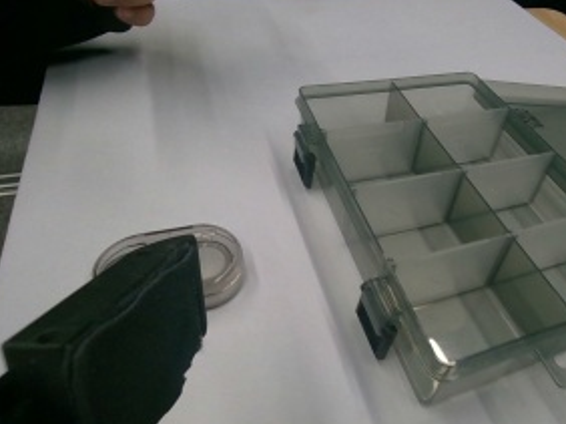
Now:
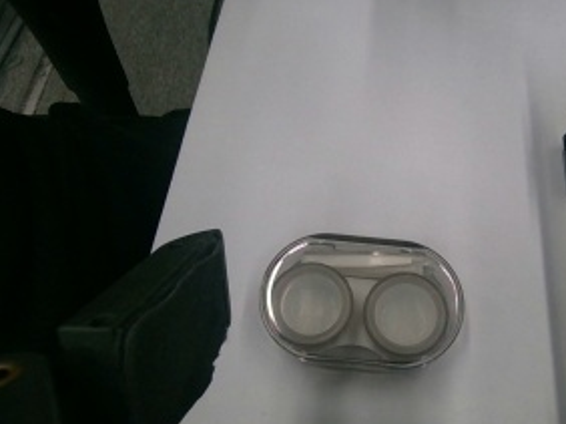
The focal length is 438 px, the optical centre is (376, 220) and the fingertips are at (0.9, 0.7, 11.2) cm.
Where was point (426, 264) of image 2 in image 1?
[211, 234]
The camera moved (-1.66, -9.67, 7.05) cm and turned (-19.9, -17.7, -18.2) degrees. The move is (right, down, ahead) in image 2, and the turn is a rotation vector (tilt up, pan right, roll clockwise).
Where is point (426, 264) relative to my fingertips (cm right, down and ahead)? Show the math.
Match in image 1: (211, 234)
Lens distortion: small
With the camera's turn undone = (211, 234) rotated by (19.9, 17.7, 18.2) degrees = (375, 50)
Shift in y = 50 - 264 = -214 px
Pixels from centre = 50 - 220 = -170 px
Depth = (focal length * move down - pixels from centre * move ahead) / shift = (438 * (-9.67) - (-170) * 7.05) / (-214) = (-4235.46 - (-1198.5)) / (-214) = -3036.96 / (-214) = 14.2 cm
Right of the camera = (x - centre x) * depth / focal length = (426 - 376) * 14.2 / 438 = 1.6 cm
Down from the camera = (y - centre y) * depth / focal length = (264 - 220) * 14.2 / 438 = 1.4 cm
From the fingertips = (right, down, depth) - fingertips = (1.6, 1.4, 14.2) - (0.9, 0.7, 11.2) = (0.7, 0.7, 3.0) cm
Between the fingers? no
